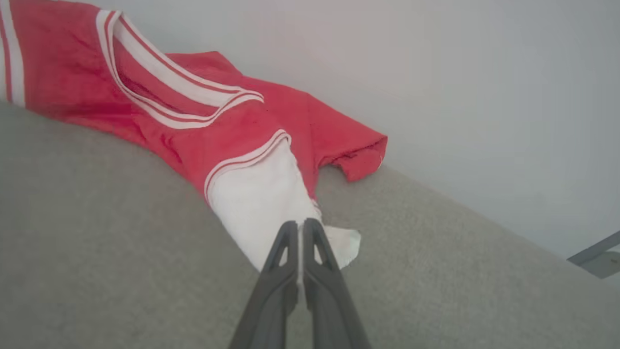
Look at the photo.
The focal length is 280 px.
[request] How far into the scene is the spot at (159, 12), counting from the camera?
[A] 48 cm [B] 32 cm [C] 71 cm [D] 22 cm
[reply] A
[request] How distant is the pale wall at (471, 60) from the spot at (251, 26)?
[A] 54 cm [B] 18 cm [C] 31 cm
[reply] C
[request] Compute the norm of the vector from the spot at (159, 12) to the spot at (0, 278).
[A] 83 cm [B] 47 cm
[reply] B
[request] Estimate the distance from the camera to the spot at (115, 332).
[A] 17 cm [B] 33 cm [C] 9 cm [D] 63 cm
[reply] A
